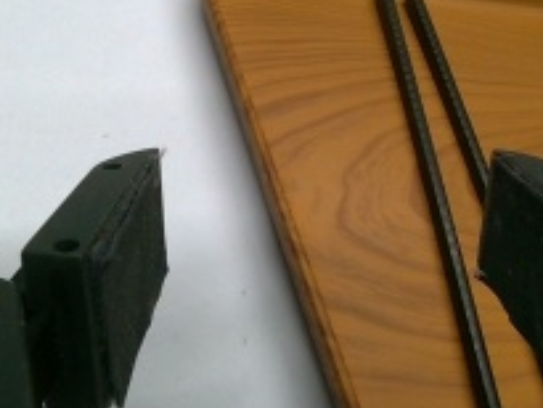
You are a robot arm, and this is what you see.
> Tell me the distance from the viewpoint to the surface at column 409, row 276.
169 mm
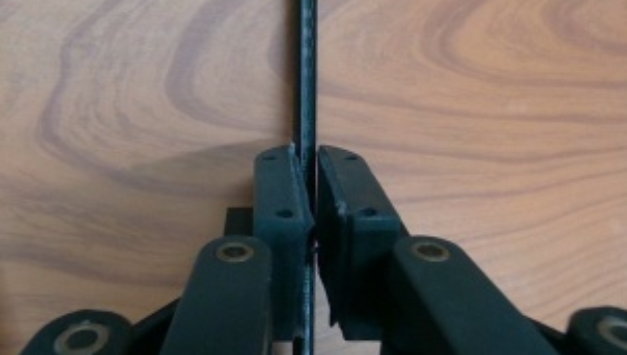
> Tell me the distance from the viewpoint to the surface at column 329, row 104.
118 mm
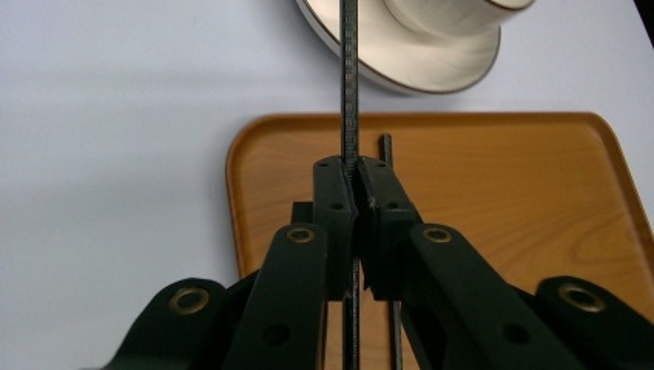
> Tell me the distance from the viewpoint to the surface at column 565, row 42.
360 mm
